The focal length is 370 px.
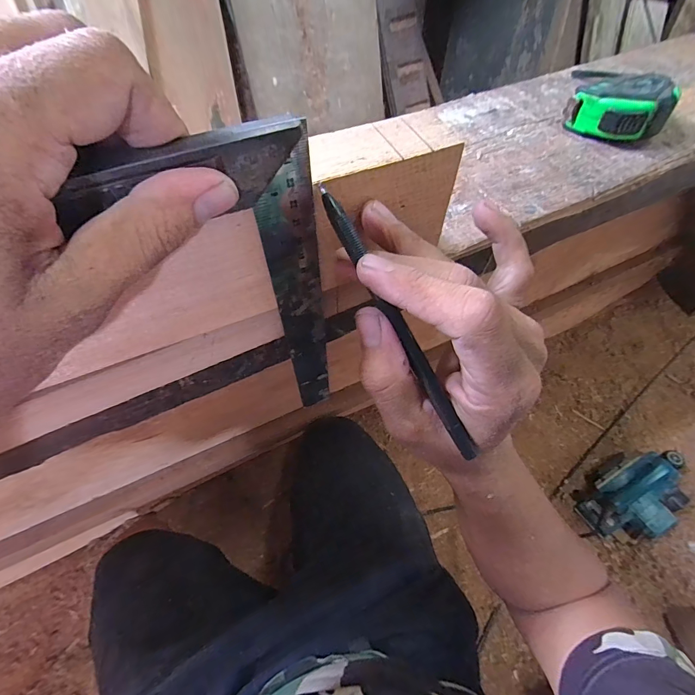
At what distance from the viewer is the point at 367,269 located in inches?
5.96

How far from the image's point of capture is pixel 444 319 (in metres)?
0.14

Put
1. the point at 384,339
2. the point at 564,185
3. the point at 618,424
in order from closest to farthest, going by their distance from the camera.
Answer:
the point at 384,339
the point at 564,185
the point at 618,424

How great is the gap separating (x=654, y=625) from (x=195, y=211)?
1.05 m

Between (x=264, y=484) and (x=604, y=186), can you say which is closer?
(x=604, y=186)

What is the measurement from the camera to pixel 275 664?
414mm

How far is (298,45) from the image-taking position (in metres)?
0.74

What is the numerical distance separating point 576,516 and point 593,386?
1.195 ft

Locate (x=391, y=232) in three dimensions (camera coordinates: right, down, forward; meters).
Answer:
(0.021, -0.054, 0.176)

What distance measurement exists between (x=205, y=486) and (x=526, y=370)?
0.76 m

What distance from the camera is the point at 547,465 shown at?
902mm

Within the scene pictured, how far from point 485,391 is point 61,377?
201 millimetres

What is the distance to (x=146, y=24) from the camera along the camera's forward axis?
0.62 meters

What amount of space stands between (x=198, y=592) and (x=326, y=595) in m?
0.19

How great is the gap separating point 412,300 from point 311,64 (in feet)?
2.75

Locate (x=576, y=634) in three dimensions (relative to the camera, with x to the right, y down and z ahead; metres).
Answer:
(0.183, 0.229, 0.292)

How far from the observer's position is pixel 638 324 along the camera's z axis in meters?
1.09

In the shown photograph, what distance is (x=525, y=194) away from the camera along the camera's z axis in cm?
31.9

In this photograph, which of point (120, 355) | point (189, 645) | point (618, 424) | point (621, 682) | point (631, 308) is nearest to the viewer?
point (120, 355)

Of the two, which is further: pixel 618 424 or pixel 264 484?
pixel 618 424

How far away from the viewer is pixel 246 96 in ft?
2.67

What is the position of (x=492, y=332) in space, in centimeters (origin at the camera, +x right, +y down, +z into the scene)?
(5.4, -0.5, 13.7)

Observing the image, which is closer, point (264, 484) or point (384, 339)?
point (384, 339)
